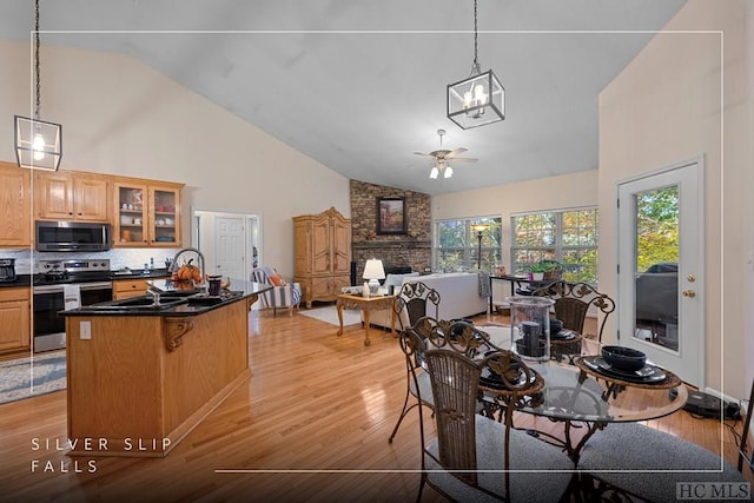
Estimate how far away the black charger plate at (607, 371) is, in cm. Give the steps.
Endpoints: (584, 364), (666, 375)
Actual span ≈ 36.9 cm
Span in the image = √((666 - 584)² + (375 - 364)²) = 83 px
Focal length ≈ 330 px
Distance from the camera = focal length × actual span / span in the image = 330 × 36.9 / 83 = 146.7 cm
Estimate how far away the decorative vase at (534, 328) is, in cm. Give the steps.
Endpoints: (533, 296), (533, 361)
Actual span ≈ 34.6 cm
Span in the image = 361 - 296 = 65 px
Distance from the camera = focal length × actual span / span in the image = 330 × 34.6 / 65 = 175.7 cm
